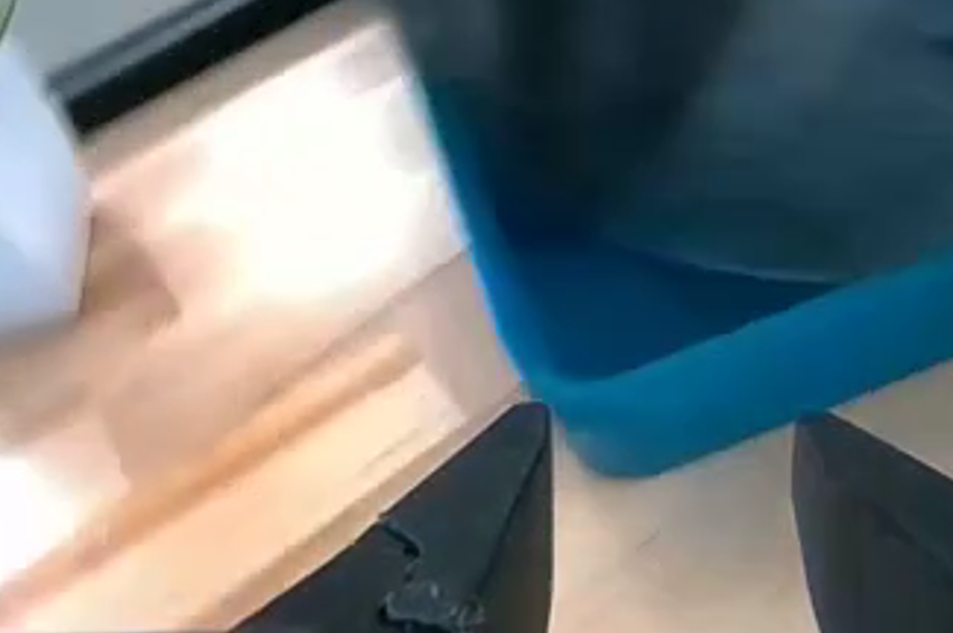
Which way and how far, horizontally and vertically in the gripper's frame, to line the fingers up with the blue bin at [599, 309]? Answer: 1.0 cm left / 4.5 cm down.
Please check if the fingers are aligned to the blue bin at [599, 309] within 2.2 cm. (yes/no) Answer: No.
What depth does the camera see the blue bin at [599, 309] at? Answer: 27.5 cm.
